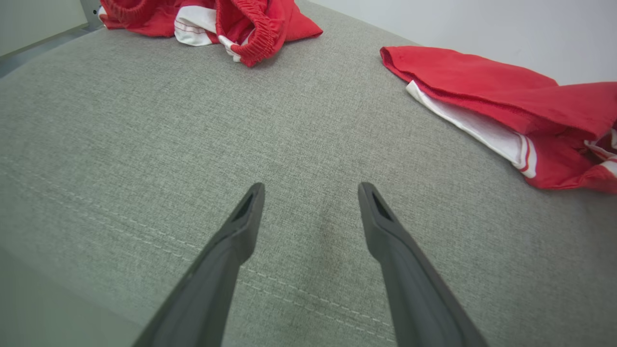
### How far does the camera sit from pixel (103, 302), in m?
0.128 m

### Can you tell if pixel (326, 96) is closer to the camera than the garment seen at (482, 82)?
Yes

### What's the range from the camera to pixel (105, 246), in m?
0.127 m

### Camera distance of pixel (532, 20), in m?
0.459 m

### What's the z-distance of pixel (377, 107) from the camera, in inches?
8.0 in

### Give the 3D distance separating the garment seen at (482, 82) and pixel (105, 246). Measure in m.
0.337 m

